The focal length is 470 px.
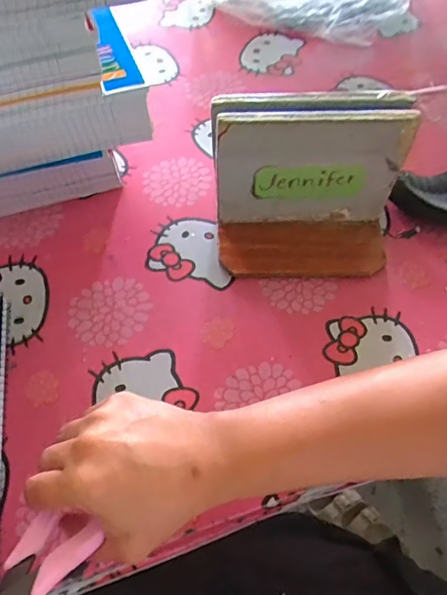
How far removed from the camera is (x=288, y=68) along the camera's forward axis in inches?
21.69

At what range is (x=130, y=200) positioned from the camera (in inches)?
17.75

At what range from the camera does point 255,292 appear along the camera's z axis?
0.40 m

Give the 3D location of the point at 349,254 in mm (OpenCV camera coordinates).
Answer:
(112, -38, 418)

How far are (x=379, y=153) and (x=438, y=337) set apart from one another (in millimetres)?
156

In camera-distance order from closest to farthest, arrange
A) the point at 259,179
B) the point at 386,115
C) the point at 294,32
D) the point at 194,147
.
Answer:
the point at 386,115 → the point at 259,179 → the point at 194,147 → the point at 294,32

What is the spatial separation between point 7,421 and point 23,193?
8.16 inches

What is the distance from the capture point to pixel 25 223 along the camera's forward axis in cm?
43.7

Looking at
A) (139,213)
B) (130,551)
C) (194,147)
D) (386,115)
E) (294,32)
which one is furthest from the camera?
(294,32)

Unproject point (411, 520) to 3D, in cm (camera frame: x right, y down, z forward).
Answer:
(41.8, 49.5, 104.5)

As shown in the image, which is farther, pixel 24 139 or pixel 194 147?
pixel 194 147

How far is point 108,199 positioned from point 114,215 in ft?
0.07

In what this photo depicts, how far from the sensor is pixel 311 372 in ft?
1.20

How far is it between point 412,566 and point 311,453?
24.5 centimetres

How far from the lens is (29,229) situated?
435mm

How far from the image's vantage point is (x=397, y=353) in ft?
1.23

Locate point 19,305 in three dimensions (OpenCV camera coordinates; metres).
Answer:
(-0.171, 0.007, 0.395)

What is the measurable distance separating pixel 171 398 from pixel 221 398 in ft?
0.12

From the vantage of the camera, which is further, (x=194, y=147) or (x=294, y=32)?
(x=294, y=32)

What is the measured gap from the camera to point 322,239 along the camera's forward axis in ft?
1.40

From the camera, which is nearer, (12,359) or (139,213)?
(12,359)

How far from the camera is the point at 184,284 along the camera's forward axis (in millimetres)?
406

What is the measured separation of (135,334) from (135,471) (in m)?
0.15
